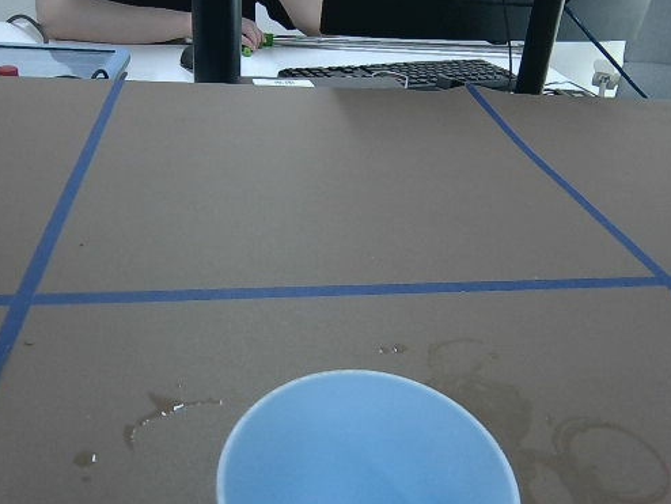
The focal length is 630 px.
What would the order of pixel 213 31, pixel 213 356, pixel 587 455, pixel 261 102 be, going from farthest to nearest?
pixel 213 31, pixel 261 102, pixel 213 356, pixel 587 455

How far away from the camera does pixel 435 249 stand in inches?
16.90

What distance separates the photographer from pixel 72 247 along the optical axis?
0.393m

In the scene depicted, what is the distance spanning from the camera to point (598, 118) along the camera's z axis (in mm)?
708

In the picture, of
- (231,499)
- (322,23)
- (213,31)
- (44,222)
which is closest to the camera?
(231,499)

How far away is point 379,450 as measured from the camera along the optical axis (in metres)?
0.202

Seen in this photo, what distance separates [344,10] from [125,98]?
0.313 metres

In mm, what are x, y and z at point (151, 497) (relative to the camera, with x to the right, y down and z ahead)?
(-72, 96, 247)

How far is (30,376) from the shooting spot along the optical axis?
0.296 m

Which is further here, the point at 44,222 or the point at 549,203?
the point at 549,203

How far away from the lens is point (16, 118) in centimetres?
56.2

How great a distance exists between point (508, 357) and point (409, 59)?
3.263 feet

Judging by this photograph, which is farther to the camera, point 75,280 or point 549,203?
point 549,203

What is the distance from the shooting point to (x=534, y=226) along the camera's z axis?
472mm

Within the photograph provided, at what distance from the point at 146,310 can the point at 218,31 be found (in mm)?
648

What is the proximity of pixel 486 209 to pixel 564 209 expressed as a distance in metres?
0.066

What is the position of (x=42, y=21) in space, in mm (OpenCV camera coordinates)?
(-535, -423, 1143)

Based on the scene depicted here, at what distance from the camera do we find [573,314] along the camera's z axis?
377 millimetres

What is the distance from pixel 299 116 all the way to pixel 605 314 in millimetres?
364

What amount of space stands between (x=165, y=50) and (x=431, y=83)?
49.6 cm

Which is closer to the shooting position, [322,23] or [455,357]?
[455,357]

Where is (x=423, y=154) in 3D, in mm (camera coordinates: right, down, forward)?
(80, -90, 573)

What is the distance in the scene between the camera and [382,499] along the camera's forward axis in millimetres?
209
